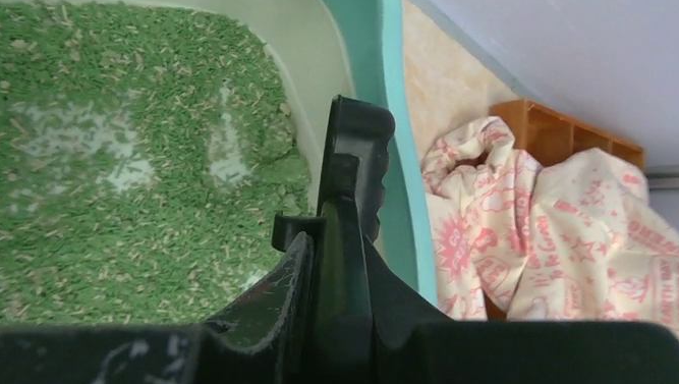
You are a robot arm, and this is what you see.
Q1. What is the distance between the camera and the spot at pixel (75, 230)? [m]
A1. approximately 0.283 m

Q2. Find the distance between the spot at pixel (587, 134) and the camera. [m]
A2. approximately 0.523 m

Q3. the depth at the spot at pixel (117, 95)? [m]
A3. approximately 0.298 m

